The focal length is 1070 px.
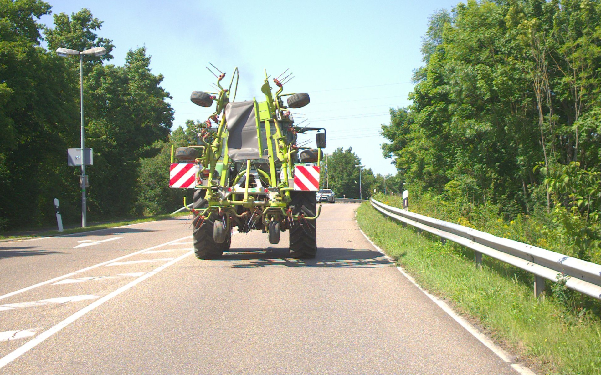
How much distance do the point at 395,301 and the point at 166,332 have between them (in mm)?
3601

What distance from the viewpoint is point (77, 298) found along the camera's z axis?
13.4 metres

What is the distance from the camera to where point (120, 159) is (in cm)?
5971

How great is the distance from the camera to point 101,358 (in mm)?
9008

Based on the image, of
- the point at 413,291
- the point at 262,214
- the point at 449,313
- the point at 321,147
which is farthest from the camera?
the point at 262,214

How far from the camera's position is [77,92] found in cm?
4549

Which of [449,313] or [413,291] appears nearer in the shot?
[449,313]

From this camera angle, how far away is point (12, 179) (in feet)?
145

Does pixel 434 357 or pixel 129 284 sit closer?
pixel 434 357

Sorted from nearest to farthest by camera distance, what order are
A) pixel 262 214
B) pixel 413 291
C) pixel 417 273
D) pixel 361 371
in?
pixel 361 371 < pixel 413 291 < pixel 417 273 < pixel 262 214

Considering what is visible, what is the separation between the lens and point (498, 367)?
27.8 feet

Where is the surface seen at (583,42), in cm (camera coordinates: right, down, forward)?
(827, -406, 3108)

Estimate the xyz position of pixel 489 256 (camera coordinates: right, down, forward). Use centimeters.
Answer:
(281, 107, 1581)

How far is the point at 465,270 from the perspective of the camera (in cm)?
1474

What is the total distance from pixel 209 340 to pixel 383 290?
15.8 ft

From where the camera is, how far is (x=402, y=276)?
16.5 meters

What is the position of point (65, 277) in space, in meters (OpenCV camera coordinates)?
(-3.54, 1.42, 16.27)

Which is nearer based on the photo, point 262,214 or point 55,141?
point 262,214

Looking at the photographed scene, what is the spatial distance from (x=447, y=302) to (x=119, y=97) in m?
47.4

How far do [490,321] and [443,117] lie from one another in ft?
108

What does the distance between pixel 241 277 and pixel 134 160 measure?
1747 inches

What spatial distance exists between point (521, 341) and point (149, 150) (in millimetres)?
56558

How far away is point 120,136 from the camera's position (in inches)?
2351
